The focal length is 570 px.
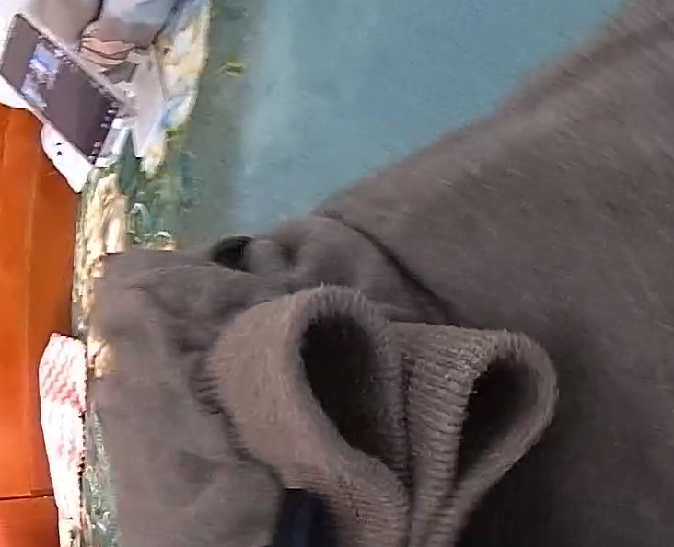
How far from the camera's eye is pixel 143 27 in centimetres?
45.3

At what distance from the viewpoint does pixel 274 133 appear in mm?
265

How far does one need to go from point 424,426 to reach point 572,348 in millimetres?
36

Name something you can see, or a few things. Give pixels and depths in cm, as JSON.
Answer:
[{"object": "pink zigzag cloth", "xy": [64, 410], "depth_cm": 60.2}, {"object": "grey garment", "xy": [644, 281], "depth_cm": 9.8}]

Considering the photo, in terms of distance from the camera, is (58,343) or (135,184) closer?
(135,184)

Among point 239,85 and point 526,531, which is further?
point 239,85

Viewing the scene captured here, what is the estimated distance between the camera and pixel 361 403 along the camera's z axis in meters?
0.112

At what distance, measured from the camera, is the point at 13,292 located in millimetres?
640

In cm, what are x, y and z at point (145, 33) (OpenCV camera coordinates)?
(-17.4, -22.4, 46.4)

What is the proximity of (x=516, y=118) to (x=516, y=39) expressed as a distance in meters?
0.038

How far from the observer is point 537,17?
5.54 inches

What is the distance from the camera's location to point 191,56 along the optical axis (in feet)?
1.310

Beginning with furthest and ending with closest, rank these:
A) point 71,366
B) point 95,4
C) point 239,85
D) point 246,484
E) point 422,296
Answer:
point 71,366 > point 95,4 > point 239,85 > point 422,296 > point 246,484

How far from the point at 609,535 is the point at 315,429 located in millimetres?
65

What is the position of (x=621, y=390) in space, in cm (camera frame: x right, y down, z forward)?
(5.7, 2.2, 10.0)

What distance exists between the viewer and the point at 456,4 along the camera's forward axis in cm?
16.8

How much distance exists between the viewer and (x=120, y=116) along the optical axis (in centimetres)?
41.6

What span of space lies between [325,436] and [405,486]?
0.72 inches
